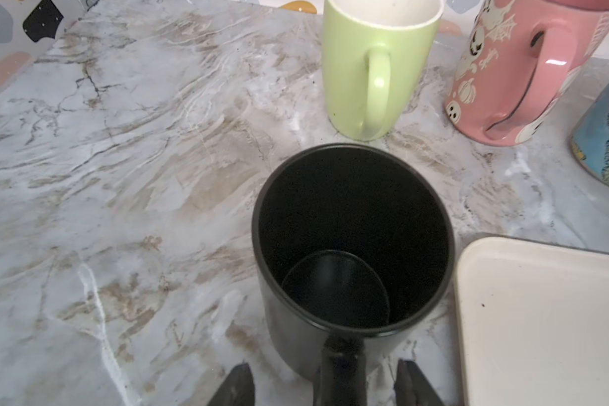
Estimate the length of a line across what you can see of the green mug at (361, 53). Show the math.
Actual size ≈ 7.3 cm
Edges: (322, 50), (426, 58)
Size in pixels = √((426 − 322)² + (58 − 50)²) = 104 px
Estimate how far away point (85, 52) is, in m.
0.34
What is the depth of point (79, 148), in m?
0.27
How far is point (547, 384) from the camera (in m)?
0.19
